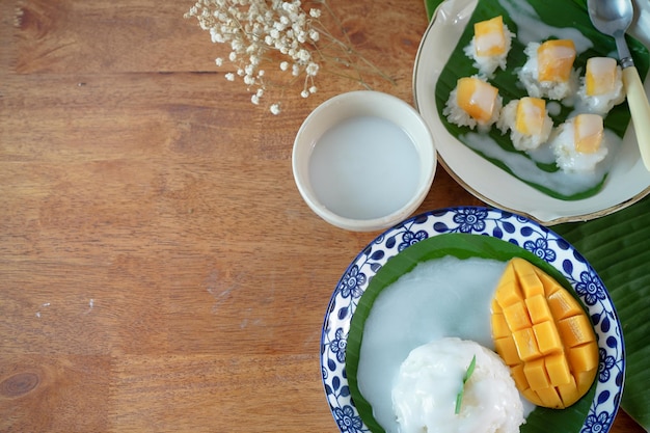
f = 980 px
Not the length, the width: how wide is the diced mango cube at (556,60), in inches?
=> My estimate is 1.0 inches.
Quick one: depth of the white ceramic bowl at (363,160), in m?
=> About 0.655 metres.
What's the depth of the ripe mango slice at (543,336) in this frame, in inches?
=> 24.6 inches, roughly.
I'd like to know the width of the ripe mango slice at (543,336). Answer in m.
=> The ripe mango slice at (543,336): about 0.062 metres.
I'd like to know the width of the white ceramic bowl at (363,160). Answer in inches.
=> It's about 3.7 inches across.
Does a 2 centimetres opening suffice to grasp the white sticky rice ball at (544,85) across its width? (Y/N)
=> N.
